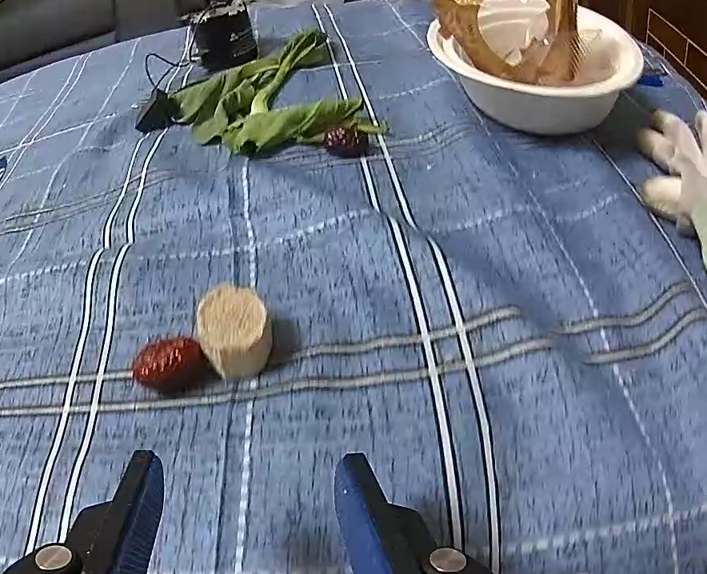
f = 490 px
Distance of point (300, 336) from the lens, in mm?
199 mm.
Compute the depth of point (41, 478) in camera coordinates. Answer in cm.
15.5 cm.
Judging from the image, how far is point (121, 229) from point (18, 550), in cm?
18.1 cm.
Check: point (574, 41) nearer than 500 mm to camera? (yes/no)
Yes.
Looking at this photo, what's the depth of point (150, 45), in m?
0.513 m.
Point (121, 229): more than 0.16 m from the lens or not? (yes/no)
Yes.
